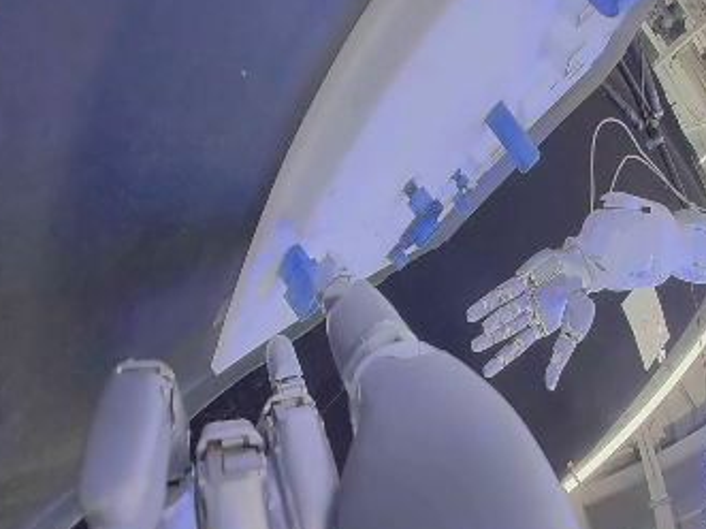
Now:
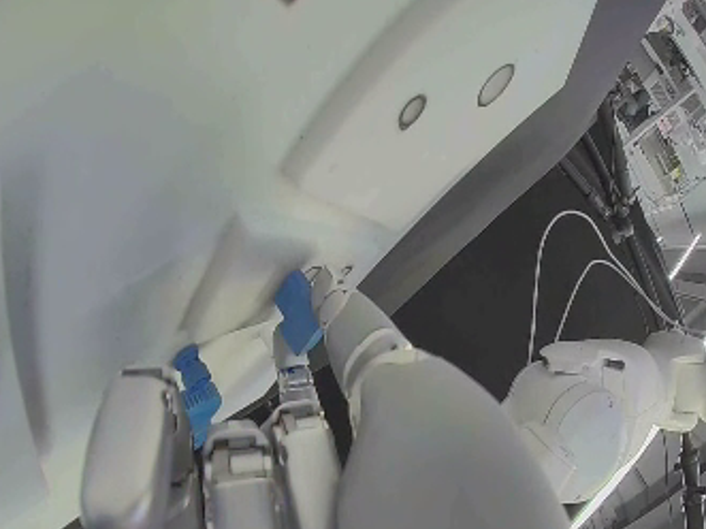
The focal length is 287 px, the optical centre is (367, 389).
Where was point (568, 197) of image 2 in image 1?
[609, 110]
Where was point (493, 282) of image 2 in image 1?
[552, 184]
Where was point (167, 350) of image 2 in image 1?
[455, 164]
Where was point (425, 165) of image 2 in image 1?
[545, 100]
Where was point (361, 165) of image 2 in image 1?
[534, 100]
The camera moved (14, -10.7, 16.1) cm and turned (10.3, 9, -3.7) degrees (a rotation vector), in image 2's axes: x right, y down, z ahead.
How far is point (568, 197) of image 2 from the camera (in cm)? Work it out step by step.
Same point in image 1: (609, 110)
Lens distortion: too large to triangulate
Depth: about 52.0 cm
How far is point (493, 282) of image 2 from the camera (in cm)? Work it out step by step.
Same point in image 1: (552, 184)
Lens distortion: too large to triangulate
Depth: about 63.8 cm
